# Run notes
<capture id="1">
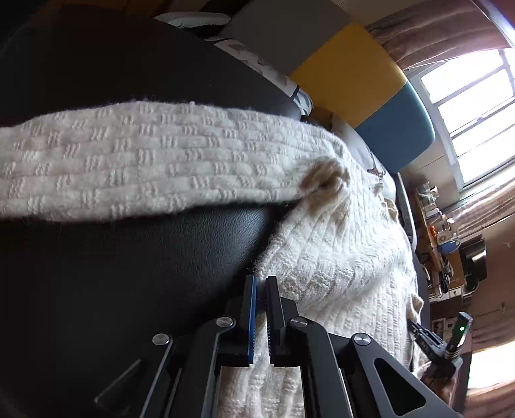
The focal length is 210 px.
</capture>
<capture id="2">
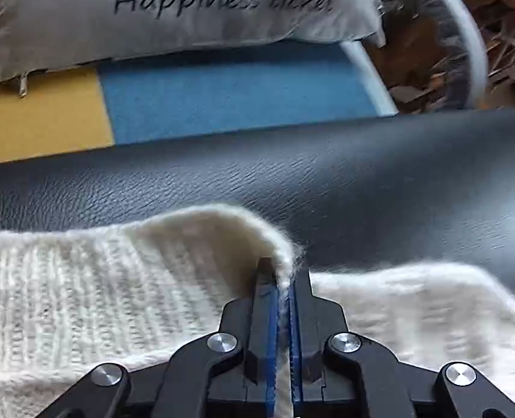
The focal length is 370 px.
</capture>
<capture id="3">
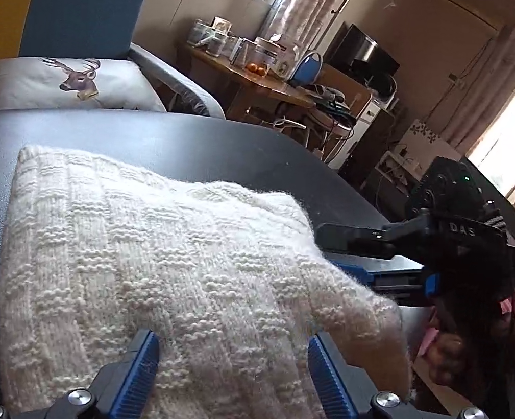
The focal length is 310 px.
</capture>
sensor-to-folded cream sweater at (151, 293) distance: 12.9cm
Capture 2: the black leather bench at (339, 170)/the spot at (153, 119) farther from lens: the spot at (153, 119)
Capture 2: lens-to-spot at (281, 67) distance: 44.3cm
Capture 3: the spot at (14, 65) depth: 54.1cm
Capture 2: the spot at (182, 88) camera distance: 36.4cm
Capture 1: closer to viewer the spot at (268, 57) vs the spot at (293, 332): the spot at (293, 332)
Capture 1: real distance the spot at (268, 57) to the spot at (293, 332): 92.7cm
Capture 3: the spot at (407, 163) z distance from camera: 252.3cm
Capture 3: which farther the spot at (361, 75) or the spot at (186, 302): the spot at (361, 75)
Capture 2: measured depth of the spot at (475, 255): 19.8cm
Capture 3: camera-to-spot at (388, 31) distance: 237.0cm
